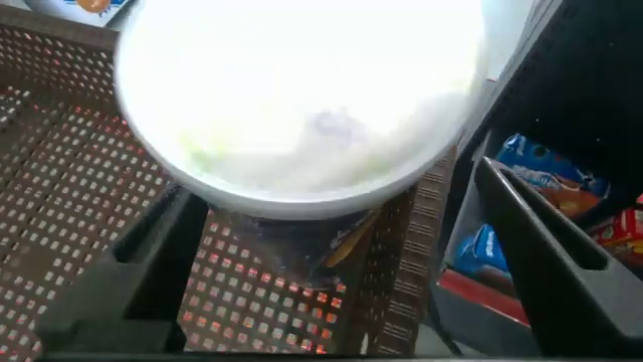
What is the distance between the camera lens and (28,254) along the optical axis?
0.865 ft

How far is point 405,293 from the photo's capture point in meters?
0.17

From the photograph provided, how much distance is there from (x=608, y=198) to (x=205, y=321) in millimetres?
546

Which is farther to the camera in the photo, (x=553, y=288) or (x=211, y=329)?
(x=211, y=329)

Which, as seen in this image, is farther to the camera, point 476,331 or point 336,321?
point 476,331

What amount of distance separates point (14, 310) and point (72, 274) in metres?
0.04

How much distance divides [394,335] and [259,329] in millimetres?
112

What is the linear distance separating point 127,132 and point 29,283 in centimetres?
14.5

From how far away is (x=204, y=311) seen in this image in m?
0.24

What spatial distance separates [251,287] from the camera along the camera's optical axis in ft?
0.81

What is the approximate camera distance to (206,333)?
235 mm

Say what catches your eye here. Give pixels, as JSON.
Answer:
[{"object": "white lid", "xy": [300, 91]}]

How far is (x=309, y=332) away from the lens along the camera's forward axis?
23.1 cm

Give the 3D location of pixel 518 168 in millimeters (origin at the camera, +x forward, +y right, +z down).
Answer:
(494, 301, -25)

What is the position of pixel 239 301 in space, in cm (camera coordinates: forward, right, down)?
(24.2, -6.0, 8.6)

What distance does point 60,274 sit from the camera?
256mm

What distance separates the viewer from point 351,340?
217 mm

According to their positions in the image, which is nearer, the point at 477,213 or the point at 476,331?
the point at 477,213
